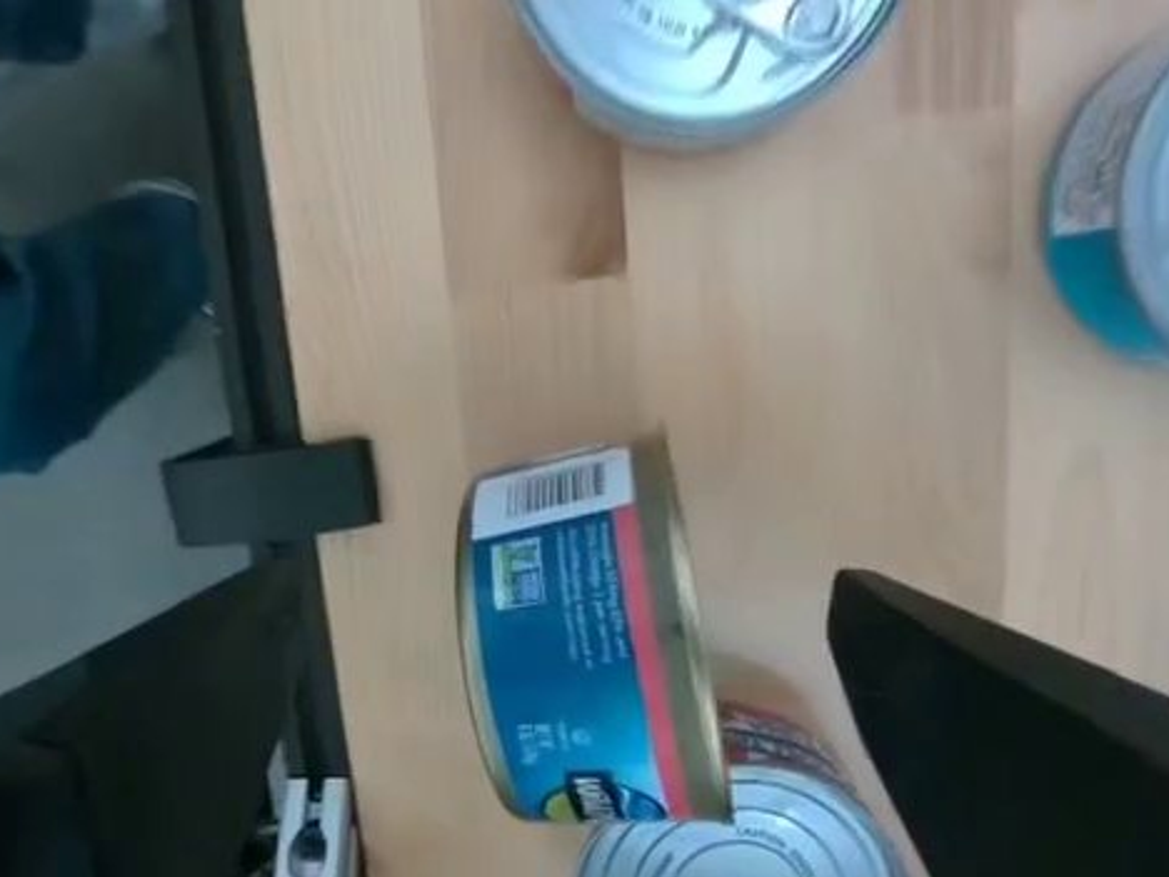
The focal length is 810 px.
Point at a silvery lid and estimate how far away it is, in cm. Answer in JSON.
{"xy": [805, 848], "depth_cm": 20.0}
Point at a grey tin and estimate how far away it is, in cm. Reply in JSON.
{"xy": [688, 71], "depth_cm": 16.7}
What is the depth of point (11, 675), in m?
1.001
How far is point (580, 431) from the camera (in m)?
0.216
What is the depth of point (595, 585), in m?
0.145
